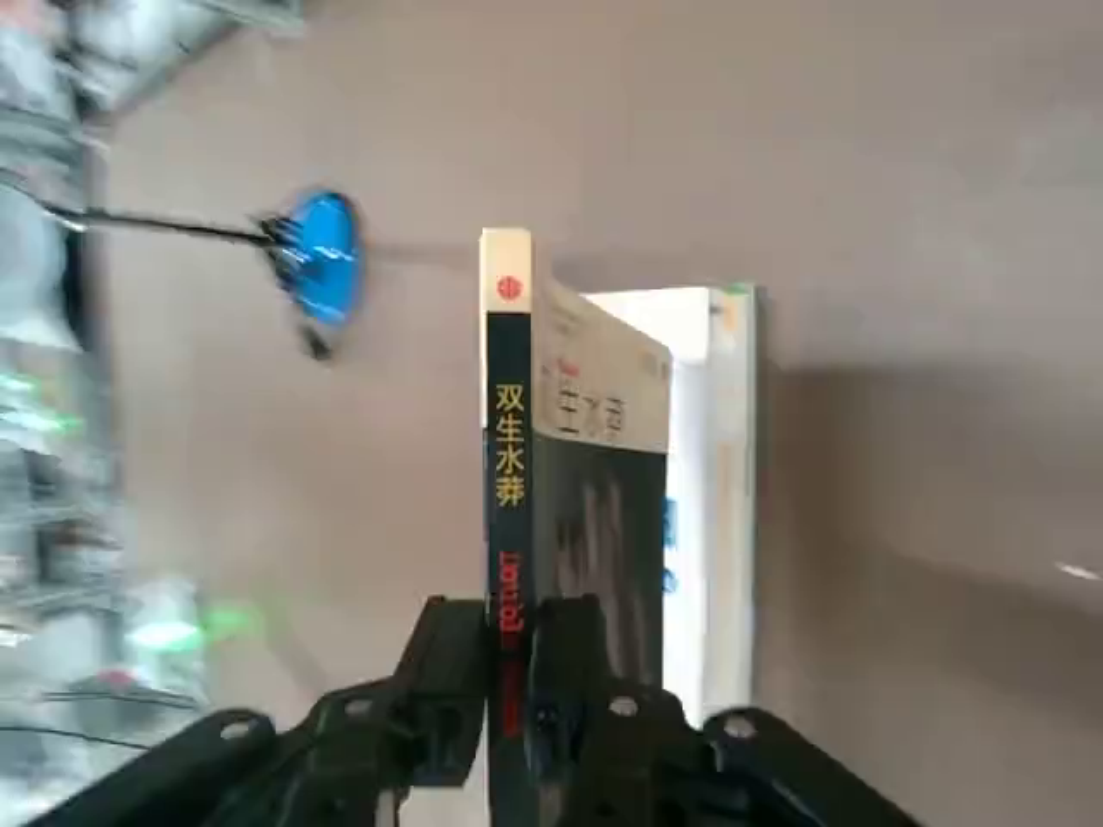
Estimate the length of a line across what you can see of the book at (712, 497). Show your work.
Real size ≈ 23.2 cm
Opposite edges: (671, 288), (751, 695)
Size in the image = √((751 − 671)² + (695 − 288)²) = 415 px
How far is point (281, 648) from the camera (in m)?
0.93
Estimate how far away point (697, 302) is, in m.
0.33
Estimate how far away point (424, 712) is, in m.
0.11
